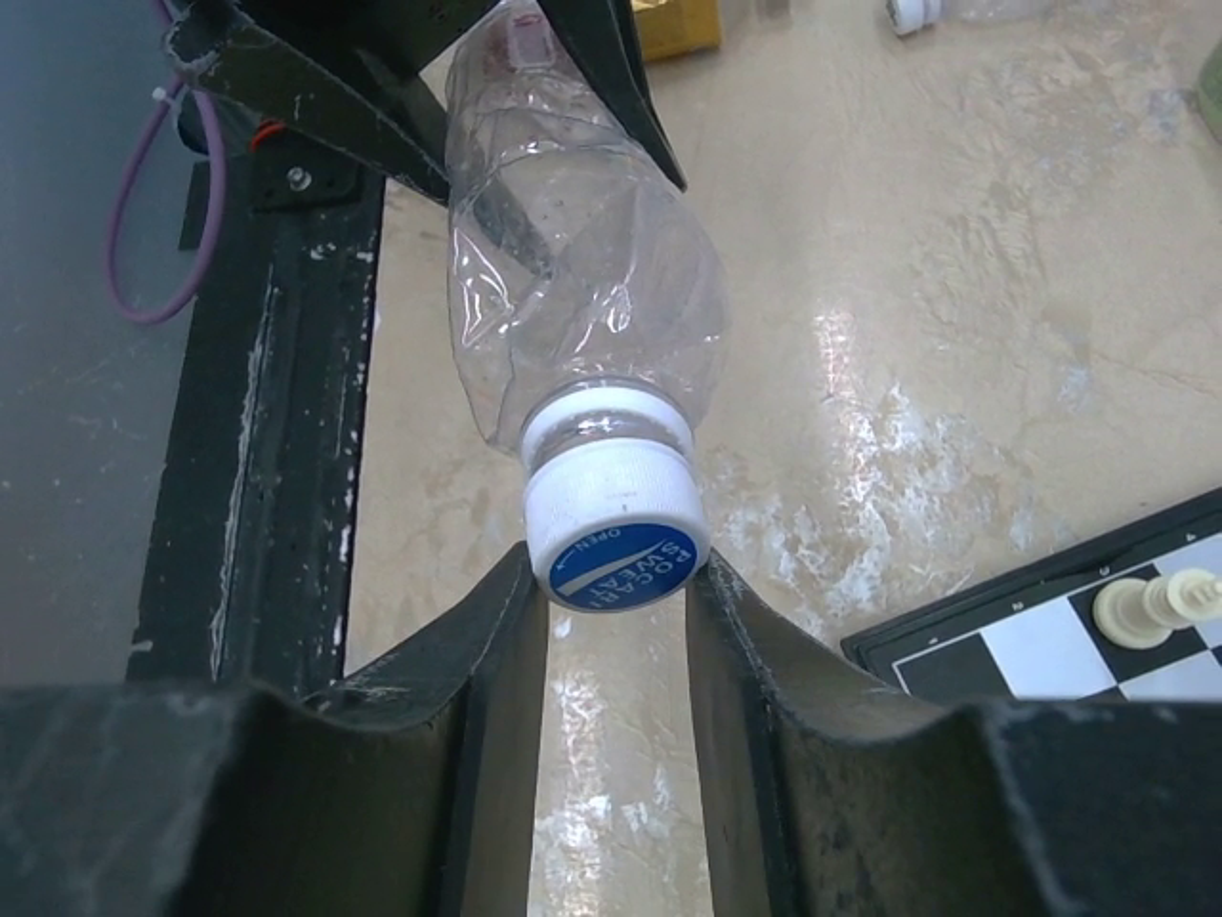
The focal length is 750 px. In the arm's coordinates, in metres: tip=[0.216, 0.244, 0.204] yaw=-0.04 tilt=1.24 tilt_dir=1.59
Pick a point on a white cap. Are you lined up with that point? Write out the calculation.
White cap: pixel (617, 530)
Going straight down, the gripper lands at: (619, 560)
Error right in the image ≈ 0.007 m
Error up in the image ≈ -0.004 m
Image right, in the arm's axes = (cos(yaw), sin(yaw)) = (cos(-0.04), sin(-0.04)) = (0.999, -0.040)
Image up, in the arm's axes = (-sin(yaw), cos(yaw)) = (0.040, 0.999)
Move = error right · image right + error up · image up = 0.007 · (0.999, -0.040) + (-0.004) · (0.040, 0.999) = (0.007, -0.004) m
Target = tip + move = (0.216, 0.244) + (0.007, -0.004) = (0.223, 0.240) m
Distance to move = √(0.007² + (-0.004)²) = 0.008 m
Lined up (within 0.02 m)? 0.008 < 0.02, so yes
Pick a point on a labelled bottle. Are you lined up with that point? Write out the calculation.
Labelled bottle: pixel (587, 285)
Going straight down, the gripper lands at: (619, 560)
Error right in the image ≈ -0.002 m
Error up in the image ≈ 0.048 m
Image right, in the arm's axes = (cos(yaw), sin(yaw)) = (cos(-0.04), sin(-0.04)) = (0.999, -0.040)
Image up, in the arm's axes = (-sin(yaw), cos(yaw)) = (0.040, 0.999)
Move = error right · image right + error up · image up = -0.002 · (0.999, -0.040) + 0.048 · (0.040, 0.999) = (0.000, 0.048) m
Target = tip + move = (0.216, 0.244) + (0.000, 0.048) = (0.216, 0.292) m
Distance to move = √(0.000² + 0.048²) = 0.048 m
Lined up (within 0.02 m)? 0.048 ≥ 0.02, so no
